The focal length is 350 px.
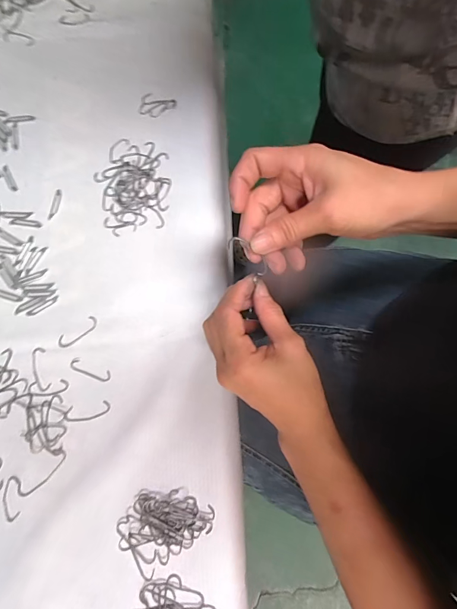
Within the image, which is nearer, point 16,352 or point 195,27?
point 16,352

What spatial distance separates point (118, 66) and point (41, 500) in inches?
18.07

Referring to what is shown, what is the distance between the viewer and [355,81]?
41.8cm

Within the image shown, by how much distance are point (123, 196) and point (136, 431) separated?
236 millimetres

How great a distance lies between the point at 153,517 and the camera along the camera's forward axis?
30.1cm

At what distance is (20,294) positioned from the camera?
1.141 ft

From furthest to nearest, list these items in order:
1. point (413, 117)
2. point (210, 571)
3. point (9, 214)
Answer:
point (413, 117), point (9, 214), point (210, 571)

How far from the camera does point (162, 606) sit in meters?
0.289

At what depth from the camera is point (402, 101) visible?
1.308 ft

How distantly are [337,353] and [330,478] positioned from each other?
5.19 inches

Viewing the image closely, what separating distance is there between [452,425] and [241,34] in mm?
1696

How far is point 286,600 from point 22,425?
3.316 feet

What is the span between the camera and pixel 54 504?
307mm

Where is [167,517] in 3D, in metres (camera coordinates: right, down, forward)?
(-0.053, 0.182, 0.302)

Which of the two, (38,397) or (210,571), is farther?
(38,397)

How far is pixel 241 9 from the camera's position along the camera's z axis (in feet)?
4.776

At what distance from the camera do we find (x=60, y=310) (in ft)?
1.133

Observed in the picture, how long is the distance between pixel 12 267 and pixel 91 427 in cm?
17.7

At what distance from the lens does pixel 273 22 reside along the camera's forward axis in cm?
148.8

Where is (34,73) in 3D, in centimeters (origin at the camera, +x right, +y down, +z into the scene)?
(-22.1, -26.2, 40.0)

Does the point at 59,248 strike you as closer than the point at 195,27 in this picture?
Yes

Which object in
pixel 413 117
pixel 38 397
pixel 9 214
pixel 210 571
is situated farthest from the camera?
pixel 413 117

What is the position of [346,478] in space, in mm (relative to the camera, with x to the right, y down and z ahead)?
(81, 120, 244)
